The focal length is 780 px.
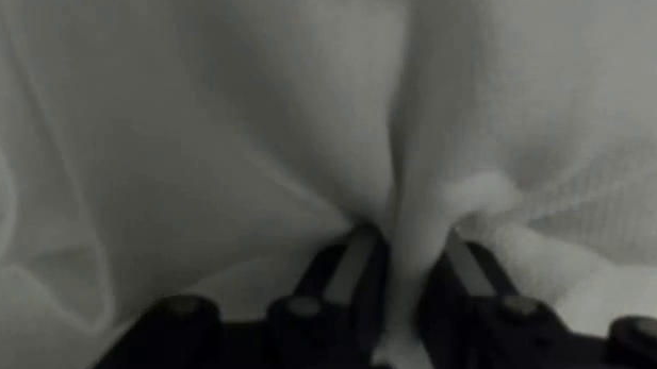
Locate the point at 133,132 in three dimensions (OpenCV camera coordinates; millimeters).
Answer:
(-37, -10, 145)

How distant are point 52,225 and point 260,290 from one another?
43mm

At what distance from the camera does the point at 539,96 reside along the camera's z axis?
0.15 meters

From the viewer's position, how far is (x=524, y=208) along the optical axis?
0.16 m

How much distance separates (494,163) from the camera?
0.495 feet

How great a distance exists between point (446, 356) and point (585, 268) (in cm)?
4.1

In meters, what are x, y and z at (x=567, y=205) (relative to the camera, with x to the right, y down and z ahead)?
(0.046, 0.004, 0.159)

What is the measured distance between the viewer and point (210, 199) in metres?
0.15

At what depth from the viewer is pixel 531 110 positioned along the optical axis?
14.8 centimetres

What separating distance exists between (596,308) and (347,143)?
6.5 cm

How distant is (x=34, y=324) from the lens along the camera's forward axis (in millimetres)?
150

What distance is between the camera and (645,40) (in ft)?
0.51

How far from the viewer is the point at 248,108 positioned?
0.15 m

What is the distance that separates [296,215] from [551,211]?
0.164 feet

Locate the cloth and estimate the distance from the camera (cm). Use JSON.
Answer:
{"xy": [228, 67], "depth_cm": 14.5}
